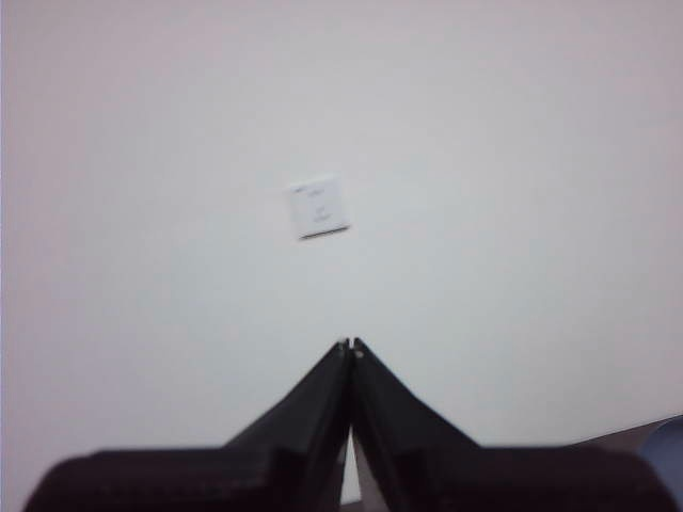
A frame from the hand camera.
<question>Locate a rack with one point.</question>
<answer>I'd need a view that shows the rack, and this one doesn't.</answer>
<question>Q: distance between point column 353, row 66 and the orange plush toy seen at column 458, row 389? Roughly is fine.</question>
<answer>This photo doesn't show any orange plush toy.</answer>
